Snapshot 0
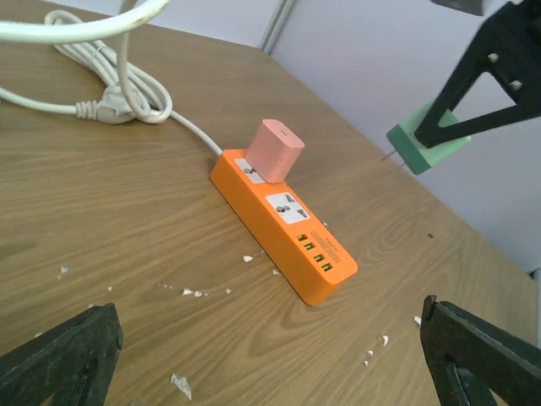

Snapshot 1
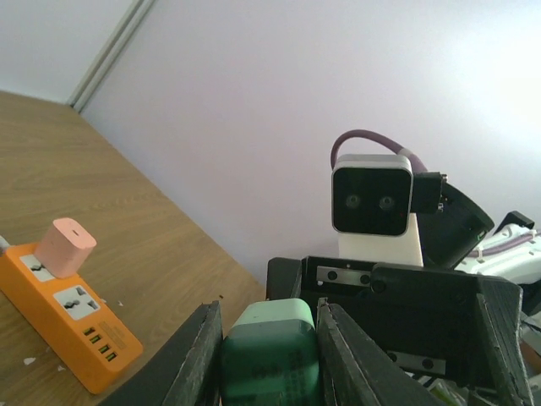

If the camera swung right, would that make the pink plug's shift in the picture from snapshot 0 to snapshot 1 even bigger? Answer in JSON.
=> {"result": "yes"}
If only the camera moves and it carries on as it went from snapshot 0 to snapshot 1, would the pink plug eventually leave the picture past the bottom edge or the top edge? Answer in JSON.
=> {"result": "the bottom edge"}
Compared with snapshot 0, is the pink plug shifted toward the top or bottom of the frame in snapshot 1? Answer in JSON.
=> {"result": "bottom"}
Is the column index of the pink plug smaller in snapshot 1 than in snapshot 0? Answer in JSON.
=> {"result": "yes"}
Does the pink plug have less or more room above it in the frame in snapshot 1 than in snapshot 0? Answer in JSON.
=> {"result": "more"}
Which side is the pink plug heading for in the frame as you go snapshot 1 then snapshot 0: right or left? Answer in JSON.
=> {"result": "right"}
